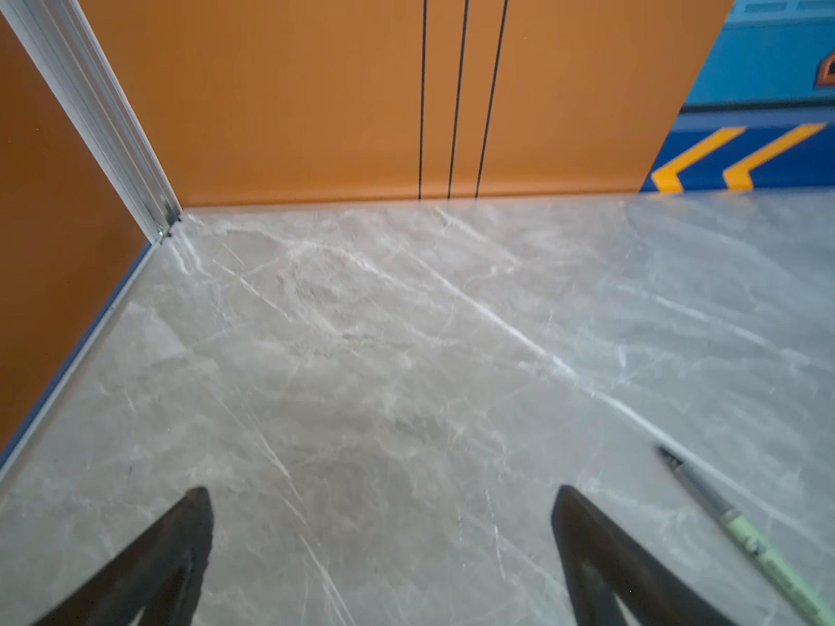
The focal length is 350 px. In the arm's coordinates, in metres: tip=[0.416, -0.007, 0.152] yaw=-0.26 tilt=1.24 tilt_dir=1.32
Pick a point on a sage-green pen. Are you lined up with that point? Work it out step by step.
Sage-green pen: at (794, 588)
Spot straight below the gripper: (393, 588)
Gap right in the image ≈ 0.200 m
Gap up in the image ≈ -0.002 m
Image right, in the arm's axes = (cos(yaw), sin(yaw)) = (cos(-0.26), sin(-0.26)) = (0.966, -0.257)
Image up, in the arm's axes = (-sin(yaw), cos(yaw)) = (0.257, 0.966)
Move = gap right × image right + gap up × image up = 0.200 × (0.966, -0.257) + (-0.002) × (0.257, 0.966) = (0.193, -0.053) m
Target = tip + move = (0.416, -0.007) + (0.193, -0.053) = (0.609, -0.060) m
Distance to move = √(0.193² + (-0.053)²) = 0.200 m
Lined up (within 0.02 m)? 0.200 ≥ 0.02, so no
